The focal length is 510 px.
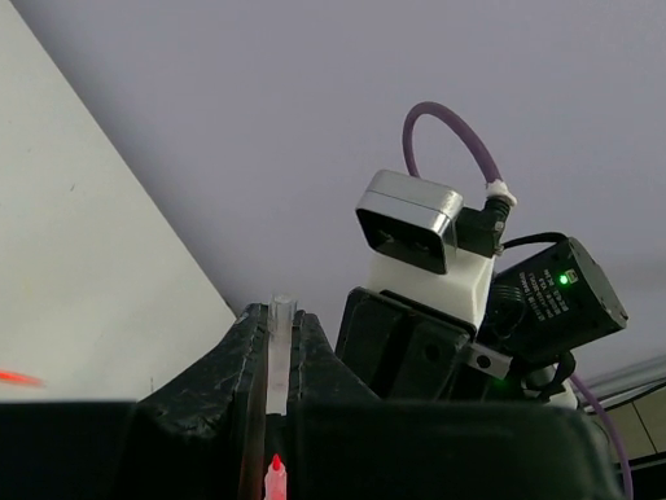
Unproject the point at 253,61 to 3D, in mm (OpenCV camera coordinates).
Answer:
(-110, -260, 701)

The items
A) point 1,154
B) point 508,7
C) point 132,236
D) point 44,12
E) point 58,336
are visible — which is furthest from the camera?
point 44,12

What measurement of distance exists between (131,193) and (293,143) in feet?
0.806

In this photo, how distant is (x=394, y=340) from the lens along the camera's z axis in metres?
0.232

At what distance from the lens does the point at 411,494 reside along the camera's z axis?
30mm

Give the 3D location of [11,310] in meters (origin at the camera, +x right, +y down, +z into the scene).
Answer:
(-0.321, 0.060, 0.484)

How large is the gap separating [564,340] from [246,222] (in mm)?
578

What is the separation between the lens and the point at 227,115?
0.735m

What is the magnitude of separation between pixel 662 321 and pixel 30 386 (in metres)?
0.772

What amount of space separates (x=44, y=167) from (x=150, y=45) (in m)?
0.241

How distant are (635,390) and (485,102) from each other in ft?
1.488

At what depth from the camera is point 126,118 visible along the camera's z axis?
0.764 m

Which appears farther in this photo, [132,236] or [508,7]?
[132,236]

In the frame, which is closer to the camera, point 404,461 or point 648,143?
point 404,461

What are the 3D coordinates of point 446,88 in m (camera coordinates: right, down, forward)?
(0.143, -0.205, 0.661)

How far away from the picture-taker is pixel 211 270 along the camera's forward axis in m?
0.830

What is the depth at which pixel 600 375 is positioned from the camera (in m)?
0.746

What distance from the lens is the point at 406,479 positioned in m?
0.031

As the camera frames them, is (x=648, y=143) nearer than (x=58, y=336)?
No

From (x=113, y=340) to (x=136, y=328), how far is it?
0.042 m

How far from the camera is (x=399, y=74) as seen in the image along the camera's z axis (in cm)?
66.9

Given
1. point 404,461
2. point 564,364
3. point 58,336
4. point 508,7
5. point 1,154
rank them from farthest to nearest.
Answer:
point 508,7 → point 1,154 → point 58,336 → point 564,364 → point 404,461

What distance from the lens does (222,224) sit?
79.8cm
